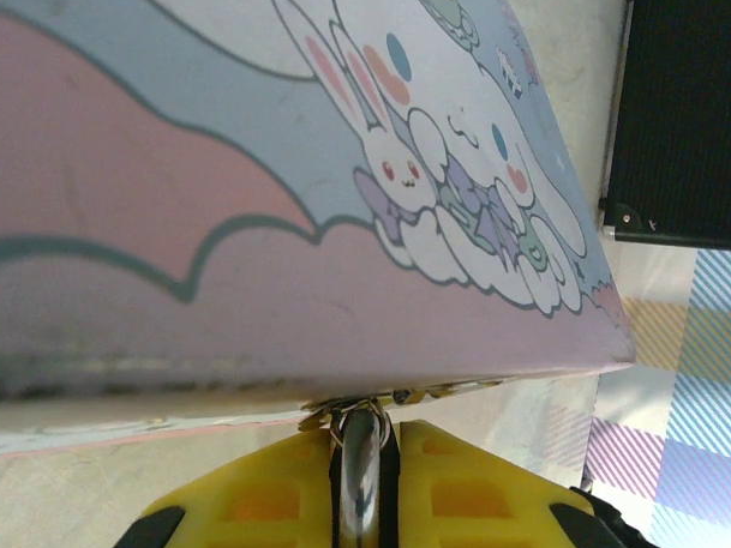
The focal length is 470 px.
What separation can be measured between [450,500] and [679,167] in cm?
48.8

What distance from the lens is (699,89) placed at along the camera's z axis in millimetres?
430

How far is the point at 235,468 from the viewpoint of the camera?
0.07 m

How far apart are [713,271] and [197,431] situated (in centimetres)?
66.0

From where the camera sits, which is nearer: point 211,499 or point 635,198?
point 211,499

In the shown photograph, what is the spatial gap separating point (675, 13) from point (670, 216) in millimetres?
188

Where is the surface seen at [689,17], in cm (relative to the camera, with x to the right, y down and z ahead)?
(29.8, -23.6, 43.3)

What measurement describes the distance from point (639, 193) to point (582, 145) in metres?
0.08

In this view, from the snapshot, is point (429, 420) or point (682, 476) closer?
point (429, 420)

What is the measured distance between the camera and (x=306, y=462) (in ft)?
0.24

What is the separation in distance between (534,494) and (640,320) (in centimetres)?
67.5

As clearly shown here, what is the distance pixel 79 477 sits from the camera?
14.1 cm

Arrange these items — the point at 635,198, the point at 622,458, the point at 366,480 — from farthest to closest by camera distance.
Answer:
the point at 622,458, the point at 635,198, the point at 366,480

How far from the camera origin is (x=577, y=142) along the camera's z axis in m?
0.43

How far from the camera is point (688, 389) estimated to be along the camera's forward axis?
60.2cm

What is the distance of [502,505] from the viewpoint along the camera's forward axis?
0.216 feet

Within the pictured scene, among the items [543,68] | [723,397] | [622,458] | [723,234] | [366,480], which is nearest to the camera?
[366,480]

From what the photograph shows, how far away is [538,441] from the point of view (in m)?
0.46

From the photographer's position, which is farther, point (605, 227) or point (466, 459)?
point (605, 227)

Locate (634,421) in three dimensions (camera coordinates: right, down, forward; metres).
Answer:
(0.366, 0.201, 0.638)

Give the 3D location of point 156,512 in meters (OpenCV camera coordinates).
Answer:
(-0.027, 0.031, 0.061)

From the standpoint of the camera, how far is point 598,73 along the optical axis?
445mm

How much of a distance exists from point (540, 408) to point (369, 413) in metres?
0.43
